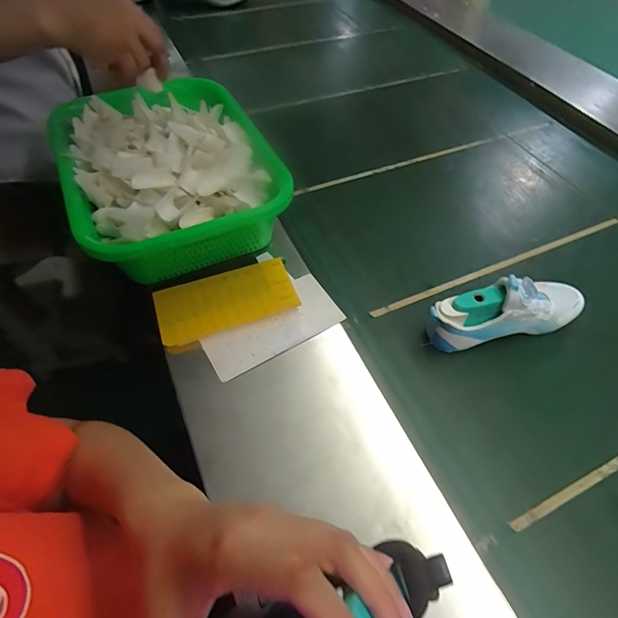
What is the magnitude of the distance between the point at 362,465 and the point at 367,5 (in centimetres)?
157.0

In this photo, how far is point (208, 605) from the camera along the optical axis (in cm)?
18.1

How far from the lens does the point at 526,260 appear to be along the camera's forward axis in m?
0.65

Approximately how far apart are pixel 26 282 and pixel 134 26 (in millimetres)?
992

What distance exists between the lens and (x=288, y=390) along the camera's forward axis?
0.49 metres

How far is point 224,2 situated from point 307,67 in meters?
0.43

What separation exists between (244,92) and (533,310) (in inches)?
44.53

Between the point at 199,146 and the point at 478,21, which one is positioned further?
the point at 478,21

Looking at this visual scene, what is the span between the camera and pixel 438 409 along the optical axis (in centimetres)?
52.5

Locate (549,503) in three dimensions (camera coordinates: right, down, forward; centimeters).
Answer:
(27.8, 22.6, 44.2)

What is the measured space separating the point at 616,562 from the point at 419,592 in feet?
1.19

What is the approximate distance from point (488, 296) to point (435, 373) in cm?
13.0

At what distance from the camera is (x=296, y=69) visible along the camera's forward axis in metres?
1.24

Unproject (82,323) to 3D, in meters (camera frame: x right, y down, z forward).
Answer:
(-0.722, 0.045, 1.216)

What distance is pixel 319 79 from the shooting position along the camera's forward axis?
1.32m

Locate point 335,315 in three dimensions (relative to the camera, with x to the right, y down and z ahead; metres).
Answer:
(0.038, 0.009, 0.547)

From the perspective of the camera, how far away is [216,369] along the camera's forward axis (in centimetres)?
49.1

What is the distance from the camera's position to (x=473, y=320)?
0.51m

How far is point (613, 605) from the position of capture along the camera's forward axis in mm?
399

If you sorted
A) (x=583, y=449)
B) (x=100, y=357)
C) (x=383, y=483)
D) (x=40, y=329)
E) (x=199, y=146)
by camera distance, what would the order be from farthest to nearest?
(x=100, y=357) → (x=40, y=329) → (x=199, y=146) → (x=583, y=449) → (x=383, y=483)

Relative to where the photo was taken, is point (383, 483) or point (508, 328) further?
point (508, 328)

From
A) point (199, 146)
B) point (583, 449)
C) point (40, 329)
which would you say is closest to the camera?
point (583, 449)
